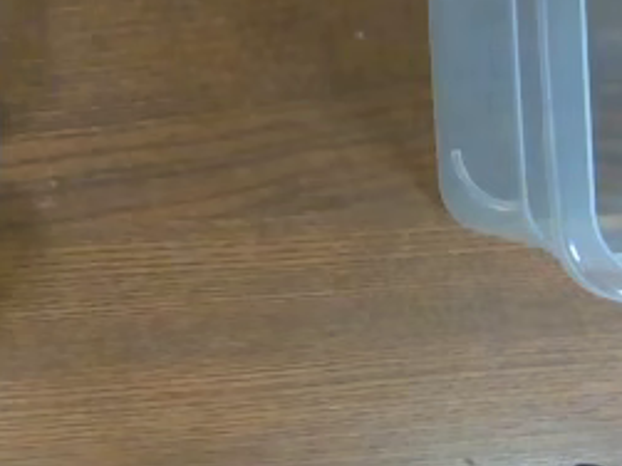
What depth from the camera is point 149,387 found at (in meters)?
0.277

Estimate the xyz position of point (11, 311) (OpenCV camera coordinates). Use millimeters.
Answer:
(-102, 27, 263)

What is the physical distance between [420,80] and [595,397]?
135 millimetres

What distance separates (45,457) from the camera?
269 millimetres

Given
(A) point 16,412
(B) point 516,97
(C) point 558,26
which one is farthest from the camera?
(A) point 16,412

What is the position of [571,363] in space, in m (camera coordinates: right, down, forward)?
(0.094, 0.048, 0.316)

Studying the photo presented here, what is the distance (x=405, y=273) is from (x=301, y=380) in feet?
0.175

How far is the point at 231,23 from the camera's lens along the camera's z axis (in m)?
0.276

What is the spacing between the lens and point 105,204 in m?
0.269

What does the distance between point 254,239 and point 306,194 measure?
0.024 metres

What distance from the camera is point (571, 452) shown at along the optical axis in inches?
12.54

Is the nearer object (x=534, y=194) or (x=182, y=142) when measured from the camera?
(x=534, y=194)

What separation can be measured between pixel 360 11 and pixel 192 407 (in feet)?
0.495

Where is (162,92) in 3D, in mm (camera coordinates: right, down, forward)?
(-51, -48, 271)

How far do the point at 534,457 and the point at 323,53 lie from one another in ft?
0.550

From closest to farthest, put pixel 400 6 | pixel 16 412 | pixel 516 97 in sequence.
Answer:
pixel 516 97
pixel 16 412
pixel 400 6

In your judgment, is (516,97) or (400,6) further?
(400,6)

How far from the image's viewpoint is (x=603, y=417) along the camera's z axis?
321 mm

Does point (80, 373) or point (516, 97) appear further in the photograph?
point (80, 373)

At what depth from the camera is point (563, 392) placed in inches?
12.44

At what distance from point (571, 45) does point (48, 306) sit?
0.177 m

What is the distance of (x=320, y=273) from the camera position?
290 millimetres

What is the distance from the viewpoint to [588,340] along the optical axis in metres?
0.317
